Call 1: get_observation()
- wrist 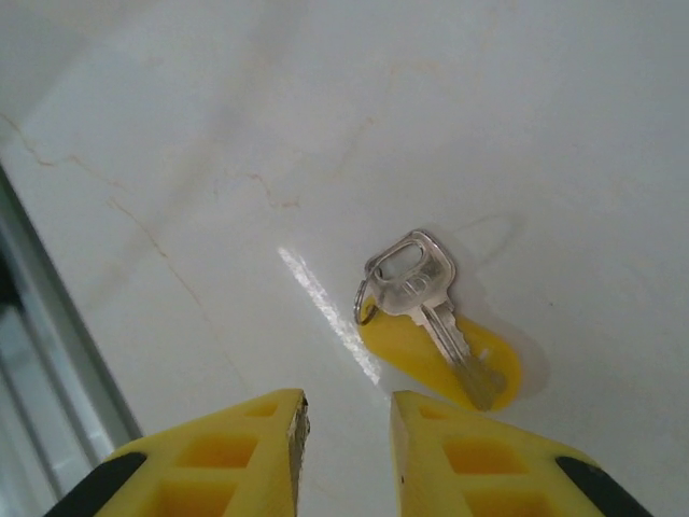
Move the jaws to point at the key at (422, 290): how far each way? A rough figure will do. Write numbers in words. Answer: two centimetres to the right and one centimetre up
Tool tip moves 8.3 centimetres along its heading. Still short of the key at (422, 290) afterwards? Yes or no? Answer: no
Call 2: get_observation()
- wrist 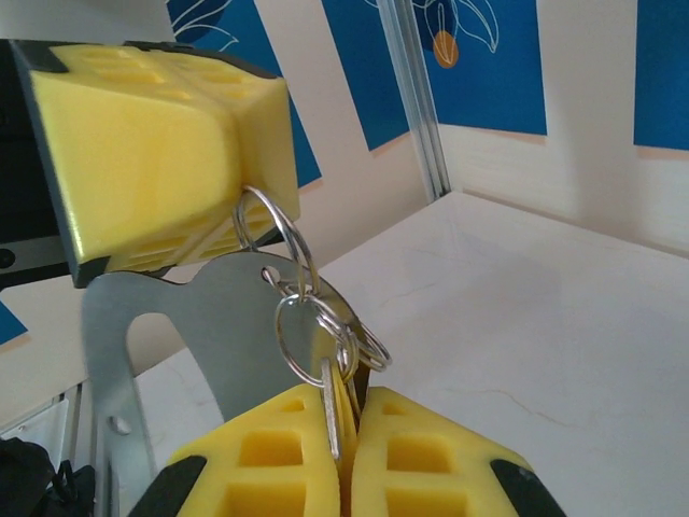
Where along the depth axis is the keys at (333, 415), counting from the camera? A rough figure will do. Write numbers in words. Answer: seven centimetres
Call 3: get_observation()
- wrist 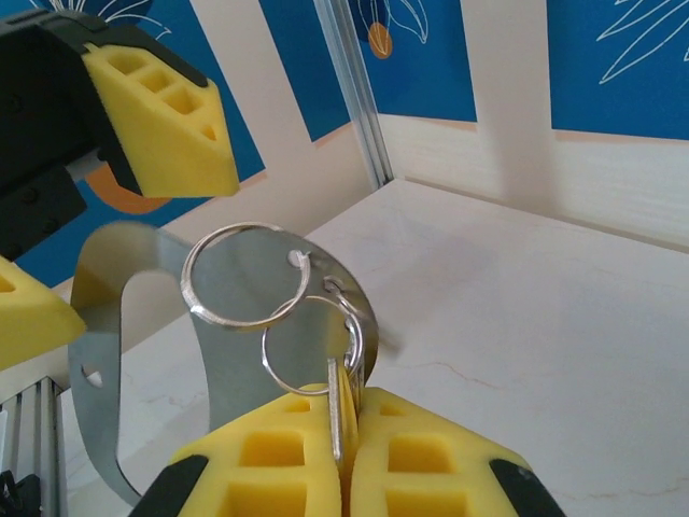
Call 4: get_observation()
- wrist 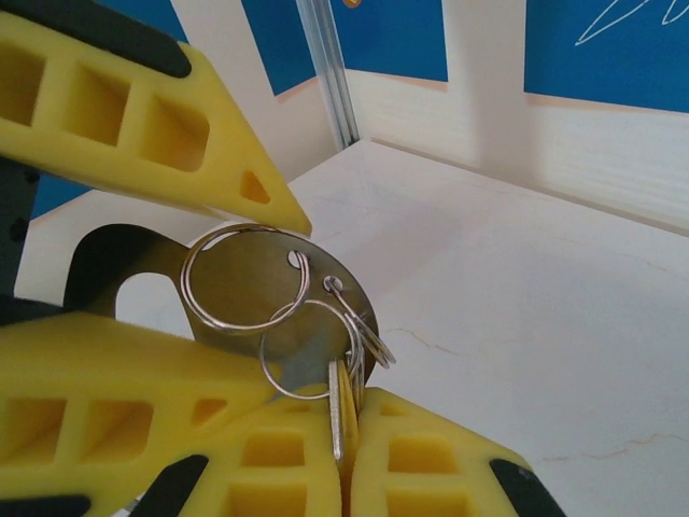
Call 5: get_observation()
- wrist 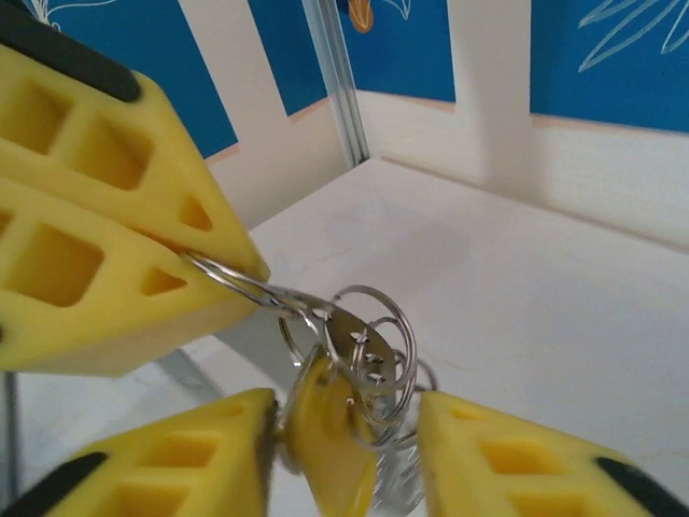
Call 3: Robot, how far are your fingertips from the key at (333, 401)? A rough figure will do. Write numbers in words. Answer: two centimetres
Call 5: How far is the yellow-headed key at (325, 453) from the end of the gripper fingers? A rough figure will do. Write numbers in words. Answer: one centimetre
